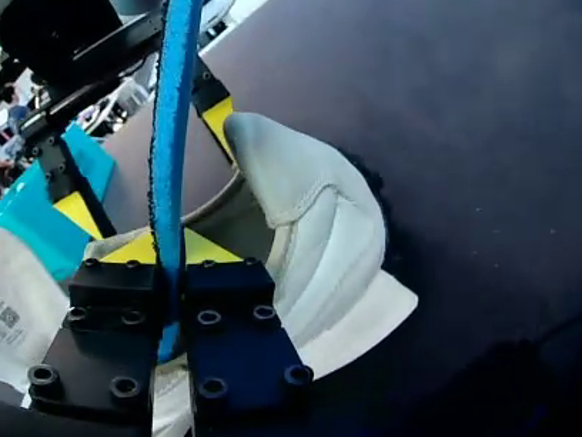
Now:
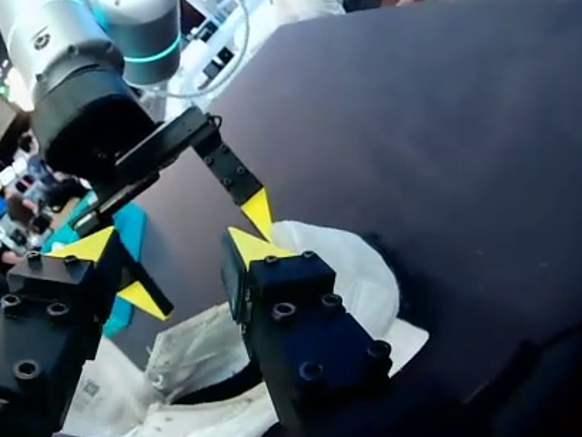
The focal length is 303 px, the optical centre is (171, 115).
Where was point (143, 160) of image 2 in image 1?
[103, 60]
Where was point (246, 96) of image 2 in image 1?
[231, 55]
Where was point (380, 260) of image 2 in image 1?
[365, 186]
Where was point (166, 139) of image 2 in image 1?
[129, 36]
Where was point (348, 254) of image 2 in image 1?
[326, 164]
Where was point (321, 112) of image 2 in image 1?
[306, 67]
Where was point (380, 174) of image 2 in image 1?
[363, 126]
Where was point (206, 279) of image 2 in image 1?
hidden
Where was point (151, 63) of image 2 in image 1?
out of view
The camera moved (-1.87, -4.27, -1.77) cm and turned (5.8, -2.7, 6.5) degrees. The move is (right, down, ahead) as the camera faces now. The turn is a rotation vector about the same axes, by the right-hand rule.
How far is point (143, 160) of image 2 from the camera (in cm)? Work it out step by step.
In image 1: (103, 60)
Lens distortion: small
Without the rotation = (103, 60) rotated by (-5.8, 2.7, -6.5) degrees = (115, 99)
Parallax in y = 99 - 160 = -61 px
Pixels from centre = 99 - 115 = -16 px
Depth = (focal length * move down - pixels from centre * move ahead) / parallax = (303 * (-4.27) - (-16) * (-1.77)) / (-61) = (-1293.81 - 28.32) / (-61) = -1322.13 / (-61) = 21.7 cm
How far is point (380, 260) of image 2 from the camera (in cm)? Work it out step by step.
In image 1: (365, 186)
Lens distortion: too large to triangulate
Depth by eye ≈ 10.9 cm
